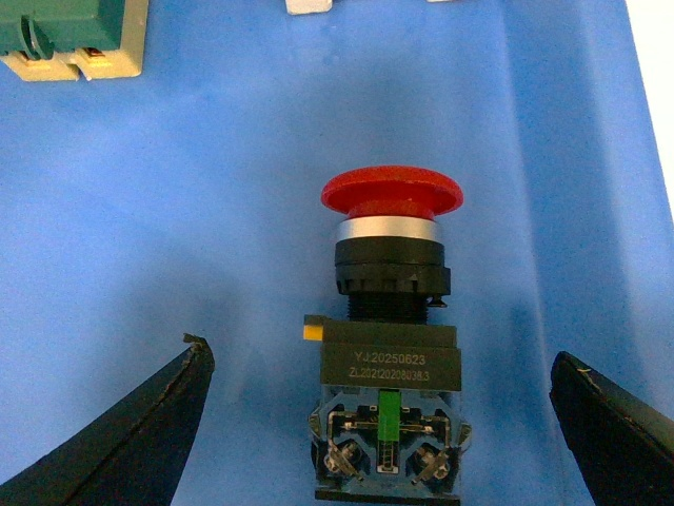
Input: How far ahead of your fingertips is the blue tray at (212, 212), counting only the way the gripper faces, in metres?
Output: 0.052 m
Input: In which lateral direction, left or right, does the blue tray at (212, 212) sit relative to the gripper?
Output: left
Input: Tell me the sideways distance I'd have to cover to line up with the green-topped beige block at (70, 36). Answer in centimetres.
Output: left 9.2 cm
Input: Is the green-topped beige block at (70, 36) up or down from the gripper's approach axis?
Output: up
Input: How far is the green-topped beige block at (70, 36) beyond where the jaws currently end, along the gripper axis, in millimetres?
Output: 71 mm
